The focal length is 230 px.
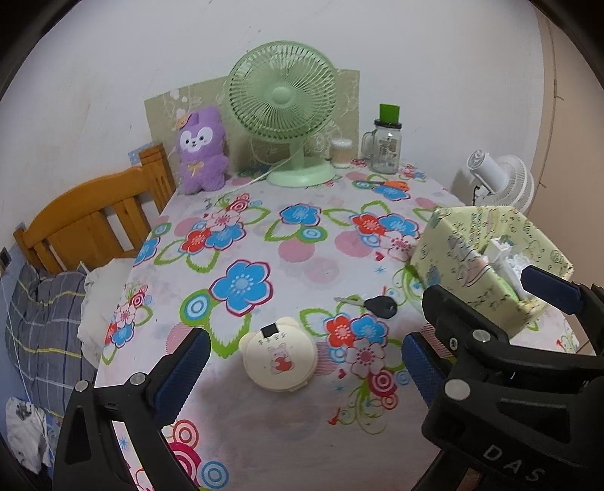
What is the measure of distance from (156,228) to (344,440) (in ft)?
1.638

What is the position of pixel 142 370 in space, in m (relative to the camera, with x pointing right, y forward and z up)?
(-0.191, 0.203, -0.125)

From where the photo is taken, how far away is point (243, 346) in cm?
22.5

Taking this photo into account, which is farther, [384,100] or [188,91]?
[384,100]

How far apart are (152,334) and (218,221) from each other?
0.249 meters

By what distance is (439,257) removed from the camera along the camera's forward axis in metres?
0.232

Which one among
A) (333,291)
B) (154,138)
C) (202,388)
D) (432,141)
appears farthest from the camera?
(432,141)

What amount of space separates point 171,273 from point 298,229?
8.57 inches

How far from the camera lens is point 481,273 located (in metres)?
0.169

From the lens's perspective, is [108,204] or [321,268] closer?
[321,268]

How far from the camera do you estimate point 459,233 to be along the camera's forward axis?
0.196m

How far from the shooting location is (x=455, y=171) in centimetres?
73.6

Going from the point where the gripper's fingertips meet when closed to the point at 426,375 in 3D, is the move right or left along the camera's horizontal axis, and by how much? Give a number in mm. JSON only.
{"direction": "right", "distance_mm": 49}

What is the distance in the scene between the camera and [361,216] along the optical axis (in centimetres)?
40.6

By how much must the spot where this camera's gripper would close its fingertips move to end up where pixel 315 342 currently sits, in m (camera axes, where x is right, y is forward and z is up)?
(0.011, 0.105, -0.047)

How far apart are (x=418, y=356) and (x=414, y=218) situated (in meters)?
0.371

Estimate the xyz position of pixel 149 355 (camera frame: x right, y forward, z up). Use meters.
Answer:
(-0.187, 0.218, -0.110)

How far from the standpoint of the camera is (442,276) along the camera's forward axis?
23.2 cm

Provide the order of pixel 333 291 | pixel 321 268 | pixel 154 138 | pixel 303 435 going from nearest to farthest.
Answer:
pixel 303 435, pixel 333 291, pixel 321 268, pixel 154 138

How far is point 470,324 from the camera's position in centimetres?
7.2

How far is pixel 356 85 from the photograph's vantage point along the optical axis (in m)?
0.501

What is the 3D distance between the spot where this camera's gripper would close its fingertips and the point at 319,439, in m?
0.123

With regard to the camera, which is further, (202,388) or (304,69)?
(304,69)

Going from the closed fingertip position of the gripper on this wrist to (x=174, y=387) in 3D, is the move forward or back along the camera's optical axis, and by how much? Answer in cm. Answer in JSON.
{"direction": "back", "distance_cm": 6.2}

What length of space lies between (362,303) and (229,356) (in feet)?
0.532

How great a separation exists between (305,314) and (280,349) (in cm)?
5.6

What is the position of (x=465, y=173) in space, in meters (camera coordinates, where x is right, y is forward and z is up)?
(0.672, 0.747, 0.377)
